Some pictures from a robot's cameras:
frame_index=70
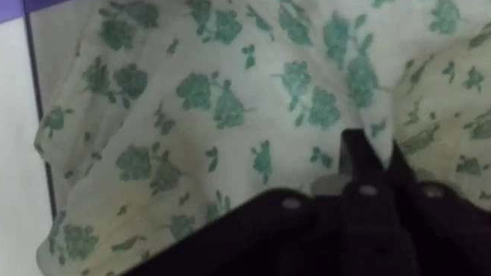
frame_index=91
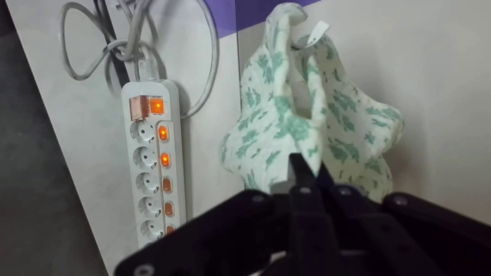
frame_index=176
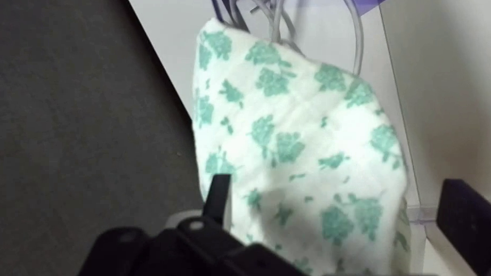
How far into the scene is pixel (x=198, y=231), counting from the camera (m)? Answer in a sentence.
From the look of it, pixel (x=198, y=231) is 0.11 metres from the camera.
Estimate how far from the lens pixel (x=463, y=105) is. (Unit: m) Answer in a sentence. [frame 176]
The depth of pixel (x=463, y=105) is 0.52 metres.
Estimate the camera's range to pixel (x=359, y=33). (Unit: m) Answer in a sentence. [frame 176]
The z-distance from the camera to pixel (x=359, y=33) is 0.54 metres.
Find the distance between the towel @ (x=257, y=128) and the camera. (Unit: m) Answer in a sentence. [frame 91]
The distance between the lens and the towel @ (x=257, y=128) is 0.18 metres.
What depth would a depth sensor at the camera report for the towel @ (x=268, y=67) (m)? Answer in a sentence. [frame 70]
Looking through the camera, the towel @ (x=268, y=67) is about 0.18 metres away.
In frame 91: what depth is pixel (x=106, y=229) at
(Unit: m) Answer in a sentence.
Pixel (x=106, y=229) has a depth from the camera of 0.64 metres.
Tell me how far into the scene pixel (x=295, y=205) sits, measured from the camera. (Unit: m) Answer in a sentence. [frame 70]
From the lens, pixel (x=295, y=205) is about 0.12 metres away.
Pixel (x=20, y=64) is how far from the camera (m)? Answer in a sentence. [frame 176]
The distance between the lens and pixel (x=20, y=64) is 0.52 metres.
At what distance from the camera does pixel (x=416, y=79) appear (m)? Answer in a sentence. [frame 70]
The estimated depth of pixel (x=416, y=79) from the camera is 0.19 metres.
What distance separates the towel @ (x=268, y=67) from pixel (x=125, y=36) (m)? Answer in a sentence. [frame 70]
The vector from the towel @ (x=268, y=67) to pixel (x=125, y=36) has a length of 0.05 metres.
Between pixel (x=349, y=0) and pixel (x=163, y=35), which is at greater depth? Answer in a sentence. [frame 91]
For pixel (x=349, y=0) versus pixel (x=163, y=35), the deeper object is pixel (x=163, y=35).
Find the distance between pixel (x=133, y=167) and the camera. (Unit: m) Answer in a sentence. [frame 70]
The depth at pixel (x=133, y=167) is 0.19 metres.
